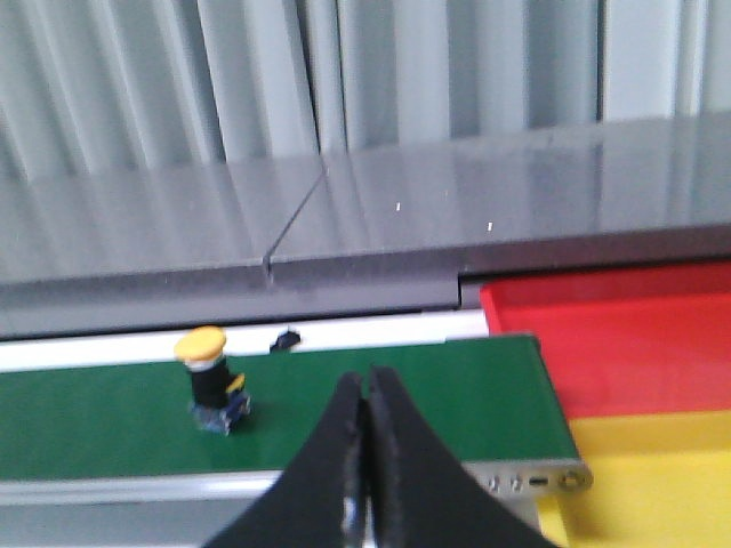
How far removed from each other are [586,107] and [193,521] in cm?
109.7

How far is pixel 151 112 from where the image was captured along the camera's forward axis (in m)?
1.254

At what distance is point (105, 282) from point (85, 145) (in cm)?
72.1

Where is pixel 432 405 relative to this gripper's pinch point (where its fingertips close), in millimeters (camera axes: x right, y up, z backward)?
(50, -77, -306)

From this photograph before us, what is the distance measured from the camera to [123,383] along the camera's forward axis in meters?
0.511

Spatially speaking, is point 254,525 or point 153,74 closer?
point 254,525

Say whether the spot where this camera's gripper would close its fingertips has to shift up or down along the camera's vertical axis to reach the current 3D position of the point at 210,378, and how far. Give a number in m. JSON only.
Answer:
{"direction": "down", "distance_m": 0.055}

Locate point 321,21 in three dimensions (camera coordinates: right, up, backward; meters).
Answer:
(-0.083, 0.496, -1.171)

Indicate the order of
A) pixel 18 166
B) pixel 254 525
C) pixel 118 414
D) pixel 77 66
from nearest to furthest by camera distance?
pixel 254 525 < pixel 118 414 < pixel 77 66 < pixel 18 166

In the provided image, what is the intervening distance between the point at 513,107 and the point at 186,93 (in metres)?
0.705

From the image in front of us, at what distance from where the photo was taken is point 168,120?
1262mm

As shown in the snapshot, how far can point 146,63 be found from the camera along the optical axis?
121.7cm

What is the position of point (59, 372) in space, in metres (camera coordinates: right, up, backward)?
(-0.290, -0.108, -0.546)

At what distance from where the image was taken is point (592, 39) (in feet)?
3.728

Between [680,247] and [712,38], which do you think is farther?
[712,38]

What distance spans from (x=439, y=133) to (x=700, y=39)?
0.520 m

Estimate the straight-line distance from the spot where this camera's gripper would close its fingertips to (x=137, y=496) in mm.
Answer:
350

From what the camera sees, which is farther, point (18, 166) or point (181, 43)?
point (18, 166)

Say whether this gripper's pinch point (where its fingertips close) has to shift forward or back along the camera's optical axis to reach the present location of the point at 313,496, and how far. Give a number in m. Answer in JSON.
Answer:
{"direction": "back", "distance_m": 0.046}

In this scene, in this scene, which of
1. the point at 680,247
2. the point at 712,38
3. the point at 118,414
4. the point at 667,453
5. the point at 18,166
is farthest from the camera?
the point at 18,166

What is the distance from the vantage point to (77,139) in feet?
4.282

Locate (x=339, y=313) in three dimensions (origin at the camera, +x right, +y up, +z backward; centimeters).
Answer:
(-2.8, -6.6, -70.5)

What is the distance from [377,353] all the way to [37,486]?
0.273 metres

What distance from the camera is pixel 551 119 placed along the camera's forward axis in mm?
1240

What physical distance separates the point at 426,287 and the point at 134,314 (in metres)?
0.374

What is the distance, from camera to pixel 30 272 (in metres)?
0.732

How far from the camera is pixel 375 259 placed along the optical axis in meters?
0.648
